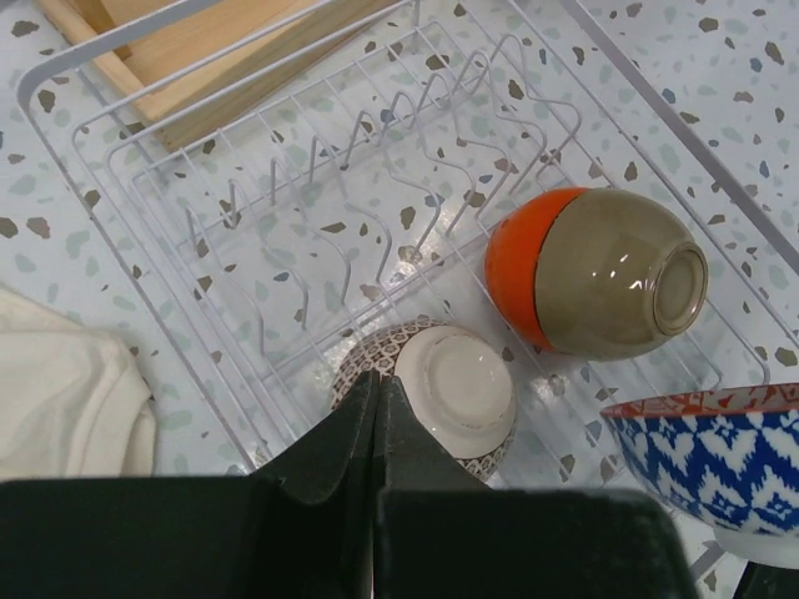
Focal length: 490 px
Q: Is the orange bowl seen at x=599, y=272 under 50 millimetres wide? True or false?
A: false
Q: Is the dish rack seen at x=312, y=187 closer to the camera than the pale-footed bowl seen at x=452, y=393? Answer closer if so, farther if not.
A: farther
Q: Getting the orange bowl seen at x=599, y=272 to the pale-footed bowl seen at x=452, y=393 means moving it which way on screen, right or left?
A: left
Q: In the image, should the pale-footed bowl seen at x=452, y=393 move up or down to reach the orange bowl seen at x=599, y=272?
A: up
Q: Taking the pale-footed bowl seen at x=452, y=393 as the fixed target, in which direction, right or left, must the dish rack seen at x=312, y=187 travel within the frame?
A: right
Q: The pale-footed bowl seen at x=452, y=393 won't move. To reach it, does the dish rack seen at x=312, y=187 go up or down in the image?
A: down
